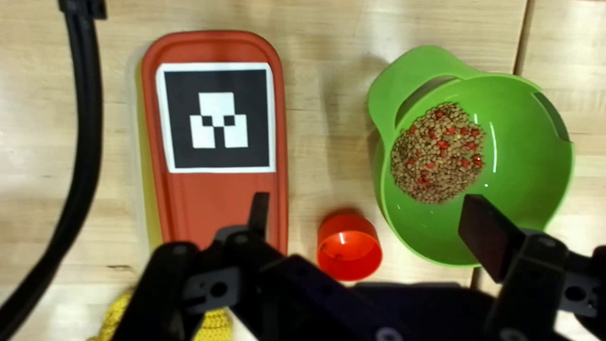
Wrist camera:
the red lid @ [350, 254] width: 7.2 centimetres
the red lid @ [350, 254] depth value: 41.9 centimetres
